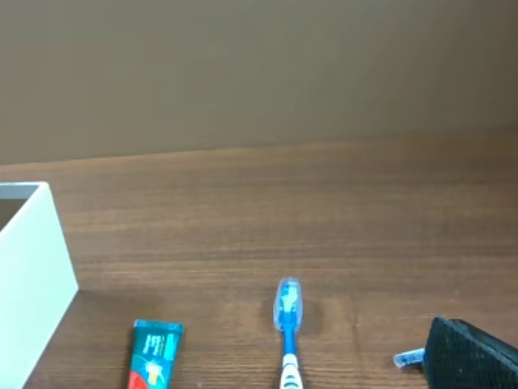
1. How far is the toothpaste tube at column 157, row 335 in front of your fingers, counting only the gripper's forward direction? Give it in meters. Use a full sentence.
The forward distance from the fingertips along the tool axis to the toothpaste tube at column 157, row 335 is 0.184 meters.
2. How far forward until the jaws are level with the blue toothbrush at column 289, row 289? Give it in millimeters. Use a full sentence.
The blue toothbrush at column 289, row 289 lies ahead of the gripper tips, along the gripper axis, by 203 millimeters.
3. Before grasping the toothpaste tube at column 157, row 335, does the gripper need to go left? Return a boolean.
true
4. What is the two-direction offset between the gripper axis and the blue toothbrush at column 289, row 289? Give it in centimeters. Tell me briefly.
You'd move 6.0 centimeters right and 15.5 centimeters down.
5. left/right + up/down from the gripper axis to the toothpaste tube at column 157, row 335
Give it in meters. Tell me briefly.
The gripper should go 0.032 meters left and 0.178 meters down.
